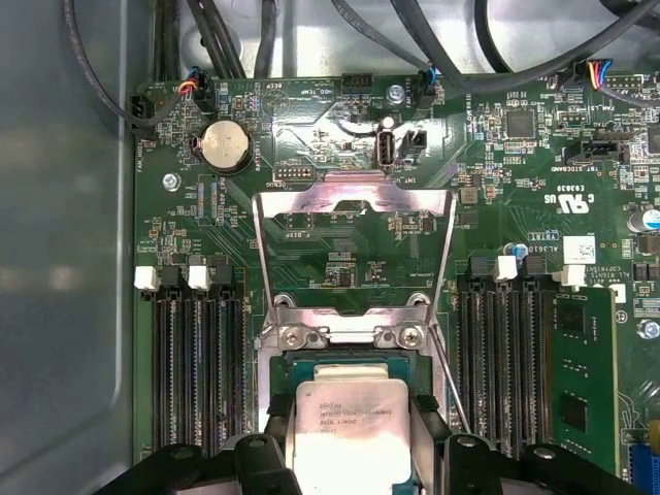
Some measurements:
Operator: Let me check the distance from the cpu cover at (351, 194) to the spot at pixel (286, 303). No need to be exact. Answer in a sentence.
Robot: A straight line from the cpu cover at (351, 194) to the spot at pixel (286, 303) would be 5 centimetres long.
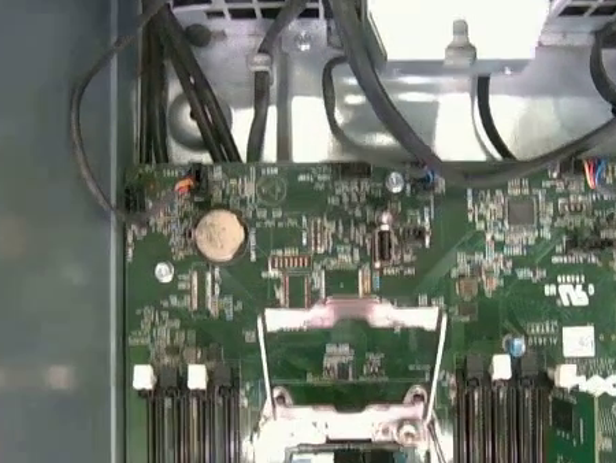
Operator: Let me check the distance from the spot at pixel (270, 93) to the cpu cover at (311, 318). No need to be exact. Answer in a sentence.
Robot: A straight line from the spot at pixel (270, 93) to the cpu cover at (311, 318) would be 10 centimetres long.
